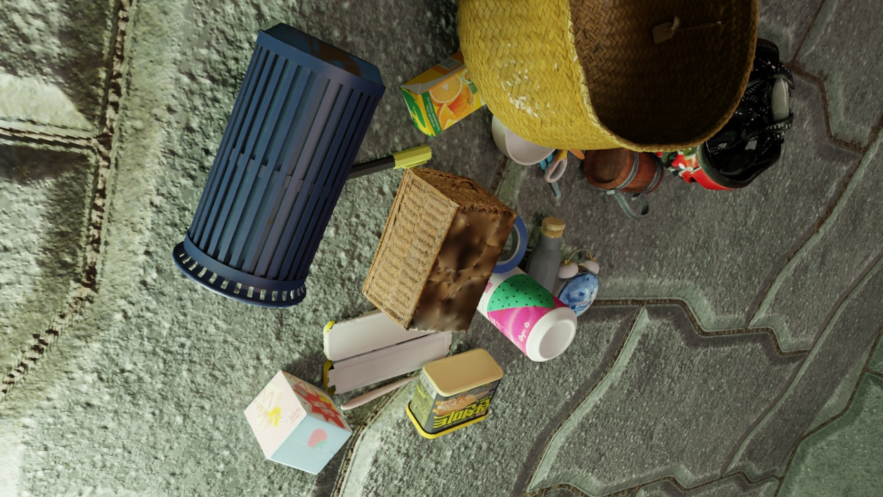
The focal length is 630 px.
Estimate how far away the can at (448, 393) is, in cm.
99.0
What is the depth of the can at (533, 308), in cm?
91.6
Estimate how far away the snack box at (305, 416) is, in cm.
83.8
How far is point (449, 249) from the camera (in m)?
0.759
